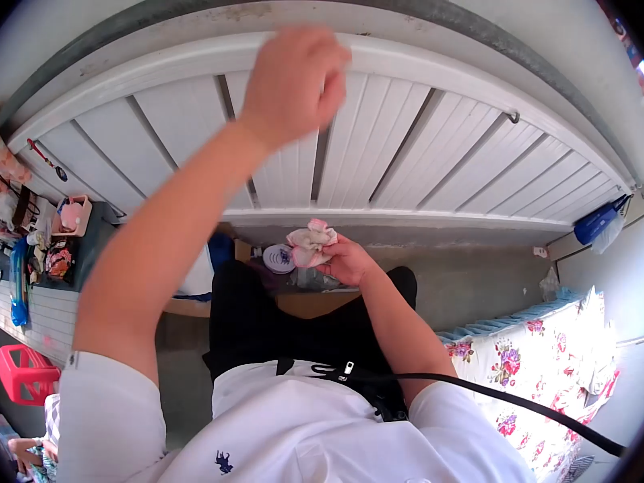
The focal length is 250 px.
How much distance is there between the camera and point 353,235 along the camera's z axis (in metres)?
1.01

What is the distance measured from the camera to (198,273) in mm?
833

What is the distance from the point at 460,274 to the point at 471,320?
361mm

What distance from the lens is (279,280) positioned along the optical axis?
3.728ft

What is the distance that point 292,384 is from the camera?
0.961 feet

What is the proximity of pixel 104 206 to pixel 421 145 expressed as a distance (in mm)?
843

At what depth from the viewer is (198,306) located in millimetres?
833

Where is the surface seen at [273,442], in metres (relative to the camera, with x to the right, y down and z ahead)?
(-0.047, 0.204, 0.184)

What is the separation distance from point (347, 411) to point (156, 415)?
0.23 metres

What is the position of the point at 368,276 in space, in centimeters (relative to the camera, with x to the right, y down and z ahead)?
(9.4, 7.0, 48.8)

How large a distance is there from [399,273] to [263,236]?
0.60m

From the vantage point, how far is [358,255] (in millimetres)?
498

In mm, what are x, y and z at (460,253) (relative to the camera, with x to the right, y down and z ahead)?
(750, 64, 1186)

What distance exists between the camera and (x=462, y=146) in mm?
423

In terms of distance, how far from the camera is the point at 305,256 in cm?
55.2

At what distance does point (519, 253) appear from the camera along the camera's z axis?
1.21m
